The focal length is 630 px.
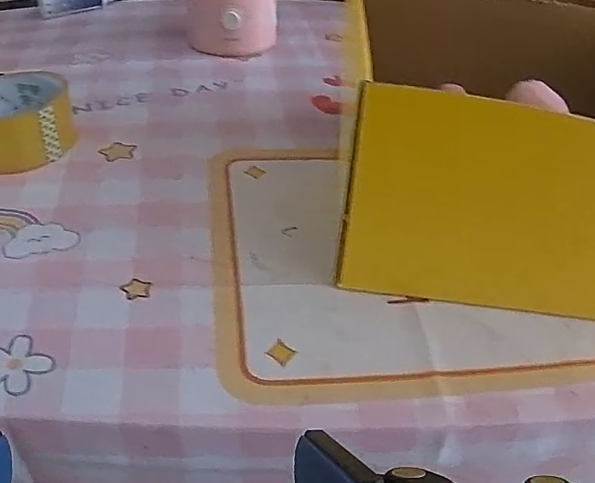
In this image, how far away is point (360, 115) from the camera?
27.0 cm

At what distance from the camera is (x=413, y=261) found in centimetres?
31.8

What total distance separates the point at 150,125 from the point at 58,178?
3.51 inches

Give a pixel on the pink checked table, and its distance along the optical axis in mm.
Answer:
(86, 270), 328 mm

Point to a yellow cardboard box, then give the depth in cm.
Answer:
(539, 201), 28.7 cm

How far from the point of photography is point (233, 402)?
0.27 meters

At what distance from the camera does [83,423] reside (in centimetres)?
25.5

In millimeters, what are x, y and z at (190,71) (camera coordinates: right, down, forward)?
(-89, -148, 538)

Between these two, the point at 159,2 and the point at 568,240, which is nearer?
the point at 568,240

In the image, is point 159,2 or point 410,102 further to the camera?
point 159,2

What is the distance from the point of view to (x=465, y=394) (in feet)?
0.94

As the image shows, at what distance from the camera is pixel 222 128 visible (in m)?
0.46

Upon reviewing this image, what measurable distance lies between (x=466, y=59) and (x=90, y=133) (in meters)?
0.29

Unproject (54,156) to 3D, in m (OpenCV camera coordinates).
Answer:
(-0.163, -0.060, 0.412)

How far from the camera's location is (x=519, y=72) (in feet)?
1.51

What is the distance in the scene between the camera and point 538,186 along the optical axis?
282mm

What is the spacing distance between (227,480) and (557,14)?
39.2cm

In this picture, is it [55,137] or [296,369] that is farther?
[55,137]

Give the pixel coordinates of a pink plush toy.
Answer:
(536, 92)

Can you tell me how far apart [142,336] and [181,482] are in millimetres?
73
